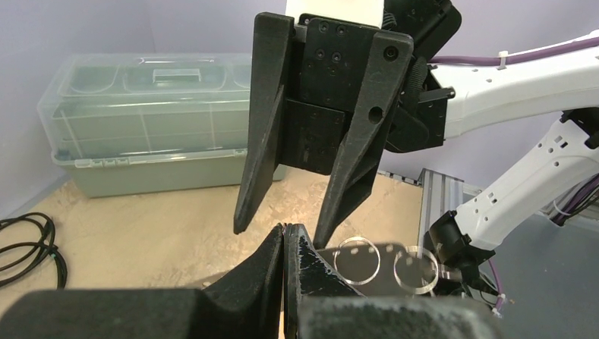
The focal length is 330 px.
How far apart, point to point, are point (468, 268) and point (77, 224) (cm)? Leave out the unit.
67.6

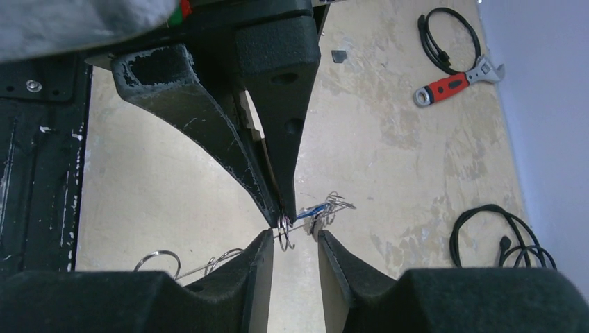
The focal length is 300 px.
How far apart, point to point, are point (120, 152) and point (382, 166) (cm)? Leave out the unit.
36.4

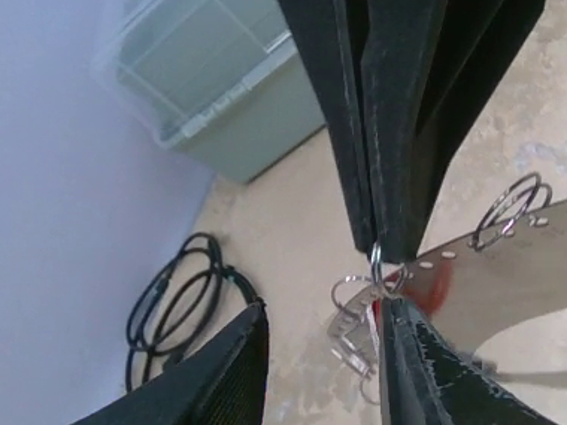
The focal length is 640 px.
How far apart, point to point, are point (561, 131) and point (166, 35) (cm)? Leave out the unit.
36.5

